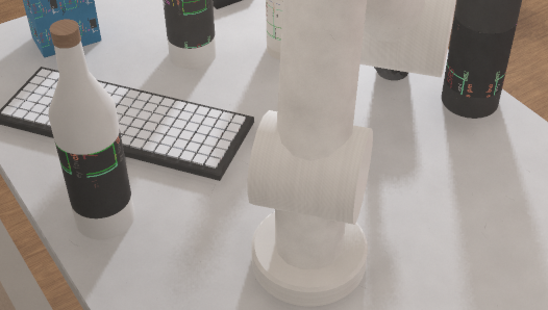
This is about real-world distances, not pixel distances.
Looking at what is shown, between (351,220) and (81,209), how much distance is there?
1.153ft

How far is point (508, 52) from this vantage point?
1.171 m

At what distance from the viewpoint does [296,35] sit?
0.807 metres

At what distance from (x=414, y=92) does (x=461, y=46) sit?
0.452 feet

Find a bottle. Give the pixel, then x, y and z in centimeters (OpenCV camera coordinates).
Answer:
(484,21), at (28.7, -18.2, 111.5)

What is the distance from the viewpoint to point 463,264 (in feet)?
3.389

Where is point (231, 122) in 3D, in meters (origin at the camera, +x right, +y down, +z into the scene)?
(-0.061, -0.048, 1.209)

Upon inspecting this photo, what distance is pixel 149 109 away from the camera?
1.229 meters

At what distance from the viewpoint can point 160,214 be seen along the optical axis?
1100 millimetres

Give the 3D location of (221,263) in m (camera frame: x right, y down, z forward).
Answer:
(-0.065, 0.135, 1.040)

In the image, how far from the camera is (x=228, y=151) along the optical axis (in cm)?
116.7

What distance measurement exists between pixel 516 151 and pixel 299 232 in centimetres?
40.9

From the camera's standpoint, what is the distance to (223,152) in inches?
45.71

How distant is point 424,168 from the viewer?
1.158m
